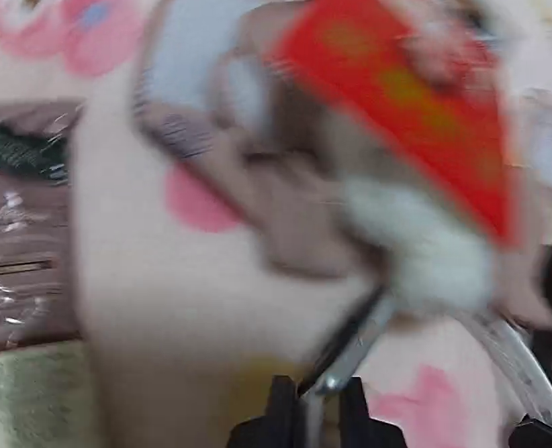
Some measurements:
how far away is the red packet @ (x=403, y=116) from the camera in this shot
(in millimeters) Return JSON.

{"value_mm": 113}

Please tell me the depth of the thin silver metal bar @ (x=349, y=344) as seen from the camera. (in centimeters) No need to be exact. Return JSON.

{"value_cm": 12}

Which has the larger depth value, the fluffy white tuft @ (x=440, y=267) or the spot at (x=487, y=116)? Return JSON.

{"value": "spot at (x=487, y=116)"}

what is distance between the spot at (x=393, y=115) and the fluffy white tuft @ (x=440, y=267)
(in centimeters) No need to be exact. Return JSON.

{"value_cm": 5}

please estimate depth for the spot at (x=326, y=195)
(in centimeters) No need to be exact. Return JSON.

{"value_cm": 13}

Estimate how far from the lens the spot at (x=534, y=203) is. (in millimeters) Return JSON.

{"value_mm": 174}

